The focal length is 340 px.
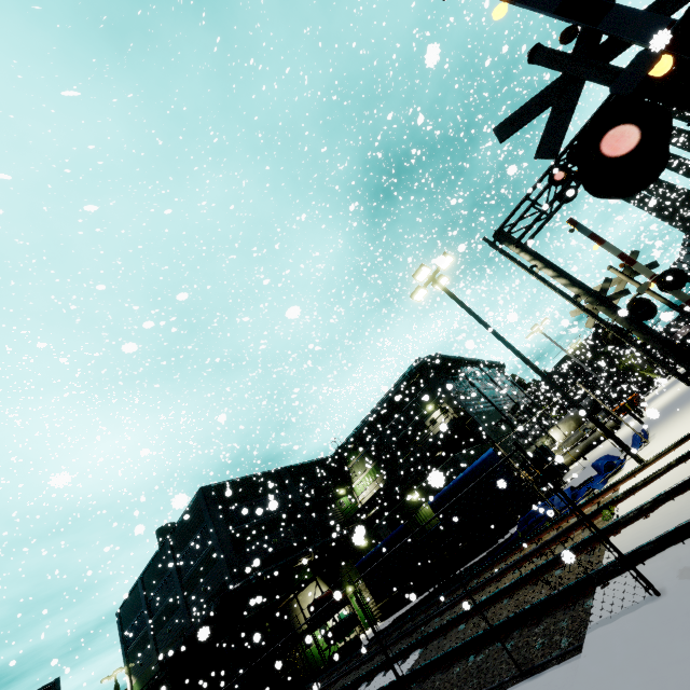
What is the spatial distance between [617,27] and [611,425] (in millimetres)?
35704

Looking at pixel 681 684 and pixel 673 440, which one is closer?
pixel 681 684

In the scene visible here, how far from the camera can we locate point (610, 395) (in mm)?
57938

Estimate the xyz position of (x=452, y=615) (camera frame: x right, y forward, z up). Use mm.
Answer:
(3129, 10062, -7877)

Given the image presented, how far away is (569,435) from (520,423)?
5001mm

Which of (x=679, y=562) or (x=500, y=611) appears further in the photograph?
(x=500, y=611)

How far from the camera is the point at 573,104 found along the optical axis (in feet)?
13.2

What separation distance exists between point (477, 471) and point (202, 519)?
24.3 metres

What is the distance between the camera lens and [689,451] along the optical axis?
753 centimetres

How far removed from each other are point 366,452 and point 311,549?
1249cm

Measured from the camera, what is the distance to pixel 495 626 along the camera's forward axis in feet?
19.3

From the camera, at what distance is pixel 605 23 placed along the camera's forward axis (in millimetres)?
3766

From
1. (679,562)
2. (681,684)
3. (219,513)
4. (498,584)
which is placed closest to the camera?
(681,684)

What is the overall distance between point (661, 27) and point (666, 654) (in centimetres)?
583

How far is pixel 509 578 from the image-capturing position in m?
9.30

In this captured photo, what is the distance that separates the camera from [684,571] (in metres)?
3.82

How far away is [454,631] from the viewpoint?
8.21 meters

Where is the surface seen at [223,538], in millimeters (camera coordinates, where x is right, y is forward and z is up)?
(-9344, 26578, -14909)

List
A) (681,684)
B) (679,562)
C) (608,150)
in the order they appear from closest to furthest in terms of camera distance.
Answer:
1. (681,684)
2. (608,150)
3. (679,562)

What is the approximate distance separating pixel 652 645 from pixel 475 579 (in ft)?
34.7

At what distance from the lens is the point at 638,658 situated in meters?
3.12

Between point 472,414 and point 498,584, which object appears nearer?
point 498,584

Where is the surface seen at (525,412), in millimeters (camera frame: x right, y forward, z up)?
(22017, 42062, -8215)
